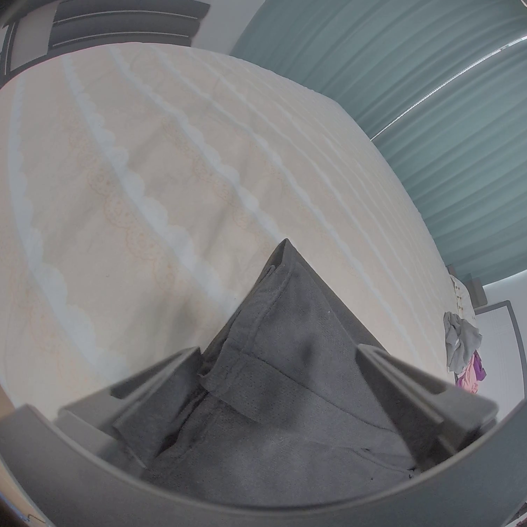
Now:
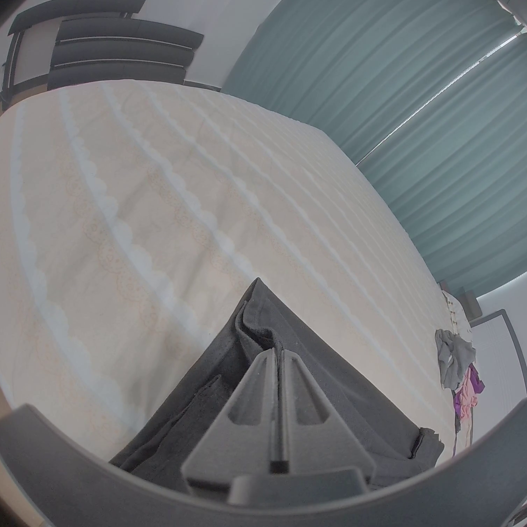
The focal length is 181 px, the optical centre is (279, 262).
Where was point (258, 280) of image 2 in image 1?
[286, 241]
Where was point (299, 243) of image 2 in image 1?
[324, 208]
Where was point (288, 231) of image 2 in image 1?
[312, 194]
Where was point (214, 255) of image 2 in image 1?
[238, 212]
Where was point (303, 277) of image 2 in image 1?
[329, 243]
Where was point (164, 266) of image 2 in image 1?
[182, 221]
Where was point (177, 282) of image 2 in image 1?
[198, 239]
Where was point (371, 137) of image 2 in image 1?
[387, 112]
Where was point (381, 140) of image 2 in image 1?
[397, 115]
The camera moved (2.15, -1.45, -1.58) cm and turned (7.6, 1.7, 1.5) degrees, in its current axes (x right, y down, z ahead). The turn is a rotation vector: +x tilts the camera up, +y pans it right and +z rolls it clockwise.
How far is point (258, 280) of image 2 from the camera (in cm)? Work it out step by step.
Match in image 1: (286, 241)
Lens distortion: small
Corrected for the turn = (286, 241) rotated by (-7.6, -1.7, -1.5) degrees = (280, 265)
Shift in x = 280 - 258 = 22 px
Pixels from centre = 280 - 279 = 1 px
Depth = (focal length * move right - pixels from centre * move ahead) / shift = (181 * 2.15 - 1 * (-1.58)) / 22 = (389.15 - (-1.58)) / 22 = 390.73 / 22 = 17.8 cm
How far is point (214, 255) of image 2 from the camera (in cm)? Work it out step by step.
Match in image 1: (238, 212)
Lens distortion: small
Corrected for the turn = (238, 212) rotated by (-7.6, -1.7, -1.5) degrees = (233, 238)
Shift in x = 233 - 214 = 19 px
Pixels from centre = 233 - 279 = -46 px
Depth = (focal length * move right - pixels from centre * move ahead) / shift = (181 * 2.15 - (-46) * (-1.58)) / 19 = (389.15 - 72.68) / 19 = 316.47 / 19 = 16.7 cm
